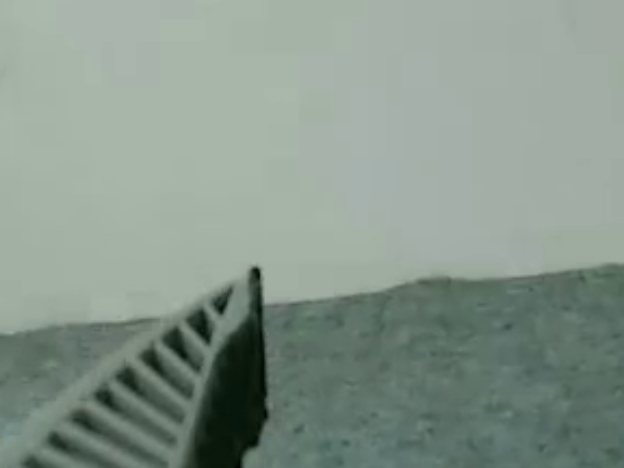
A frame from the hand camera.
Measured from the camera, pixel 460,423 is 48.1 cm away.
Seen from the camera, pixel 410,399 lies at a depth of 50.8 cm.
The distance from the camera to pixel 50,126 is 61.2 cm.
